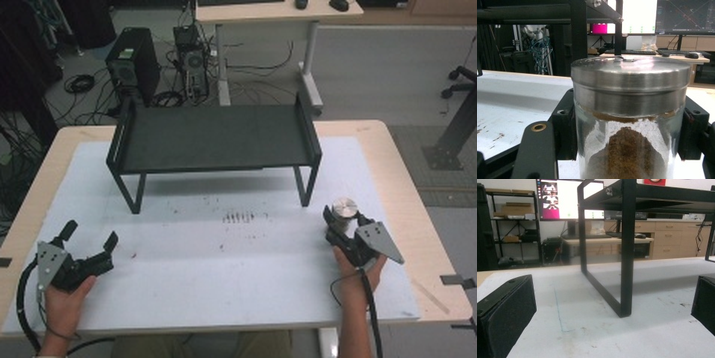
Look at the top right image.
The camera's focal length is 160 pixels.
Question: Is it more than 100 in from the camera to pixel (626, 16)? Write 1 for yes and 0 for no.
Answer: 0

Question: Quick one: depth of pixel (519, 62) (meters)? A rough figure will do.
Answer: Close to 1.97 m.

